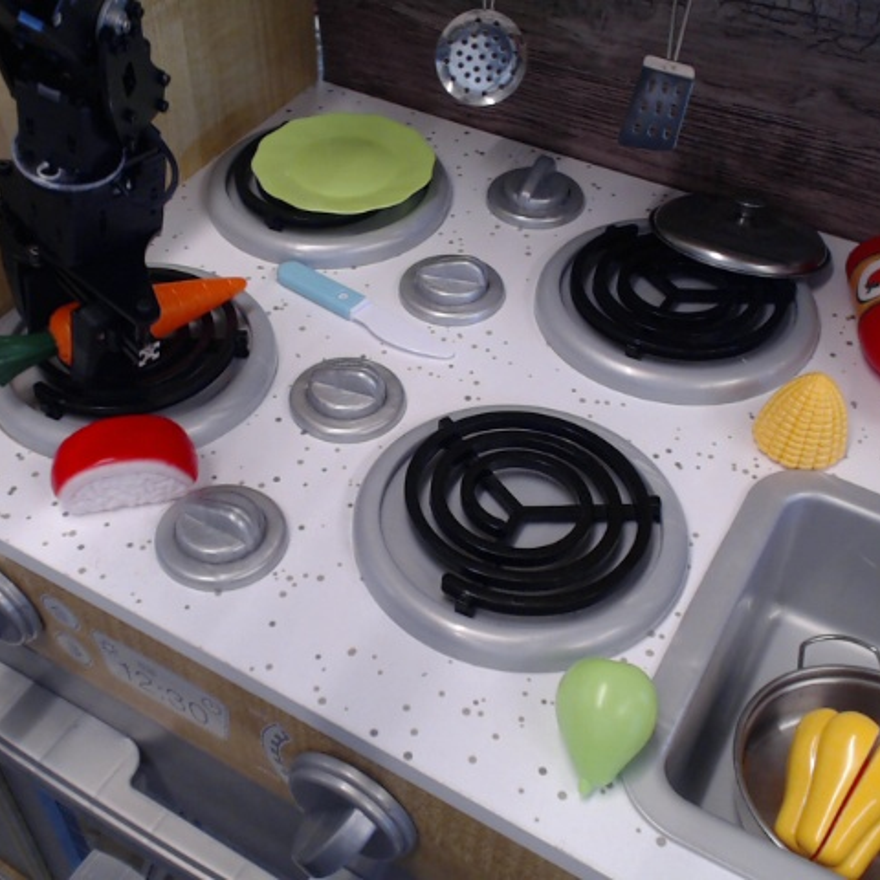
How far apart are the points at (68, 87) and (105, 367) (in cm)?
14.0
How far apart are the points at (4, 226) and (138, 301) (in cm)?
7.4
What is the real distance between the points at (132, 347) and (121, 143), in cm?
8.5
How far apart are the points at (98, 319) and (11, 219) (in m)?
0.062
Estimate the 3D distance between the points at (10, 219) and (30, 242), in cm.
1.2
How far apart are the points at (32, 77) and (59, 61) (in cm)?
1.3
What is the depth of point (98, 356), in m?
0.458
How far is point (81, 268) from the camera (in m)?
0.437
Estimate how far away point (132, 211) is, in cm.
43.9
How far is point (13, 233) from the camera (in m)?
0.458
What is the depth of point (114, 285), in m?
0.436
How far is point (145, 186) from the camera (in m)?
0.434
